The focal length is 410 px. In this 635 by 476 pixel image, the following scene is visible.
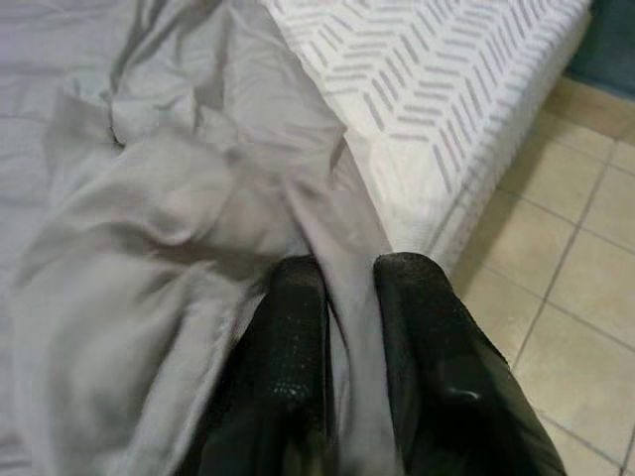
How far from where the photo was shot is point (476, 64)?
339 millimetres

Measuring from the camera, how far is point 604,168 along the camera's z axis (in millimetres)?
858

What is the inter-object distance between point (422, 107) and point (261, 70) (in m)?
0.126

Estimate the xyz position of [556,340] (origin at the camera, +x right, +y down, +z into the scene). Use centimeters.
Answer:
(40.6, 17.6, 69.0)

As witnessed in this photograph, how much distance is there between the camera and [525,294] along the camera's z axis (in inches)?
28.79

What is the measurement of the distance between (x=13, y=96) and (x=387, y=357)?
35.0cm

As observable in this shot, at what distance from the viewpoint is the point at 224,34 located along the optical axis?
12.89 inches

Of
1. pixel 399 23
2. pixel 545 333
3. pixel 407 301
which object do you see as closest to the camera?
pixel 407 301

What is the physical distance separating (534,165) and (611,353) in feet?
1.301

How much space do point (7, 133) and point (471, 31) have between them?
37.5cm

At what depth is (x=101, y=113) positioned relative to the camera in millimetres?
279

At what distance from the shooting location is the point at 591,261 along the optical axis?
30.25 inches

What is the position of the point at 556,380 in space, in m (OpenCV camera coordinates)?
(0.387, 0.233, 0.658)

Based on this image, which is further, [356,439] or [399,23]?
[399,23]

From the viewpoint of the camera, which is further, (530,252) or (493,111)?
(530,252)

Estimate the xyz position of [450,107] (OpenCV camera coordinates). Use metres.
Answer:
(0.103, -0.103, 0.317)

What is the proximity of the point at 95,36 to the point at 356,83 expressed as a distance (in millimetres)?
216

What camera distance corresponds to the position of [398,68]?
0.330 m

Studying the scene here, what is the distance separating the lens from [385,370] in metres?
0.076

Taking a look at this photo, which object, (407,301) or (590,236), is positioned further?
(590,236)

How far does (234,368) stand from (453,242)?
27.8 cm

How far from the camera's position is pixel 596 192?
0.834 metres

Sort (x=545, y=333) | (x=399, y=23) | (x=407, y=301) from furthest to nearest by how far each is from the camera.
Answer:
1. (x=545, y=333)
2. (x=399, y=23)
3. (x=407, y=301)
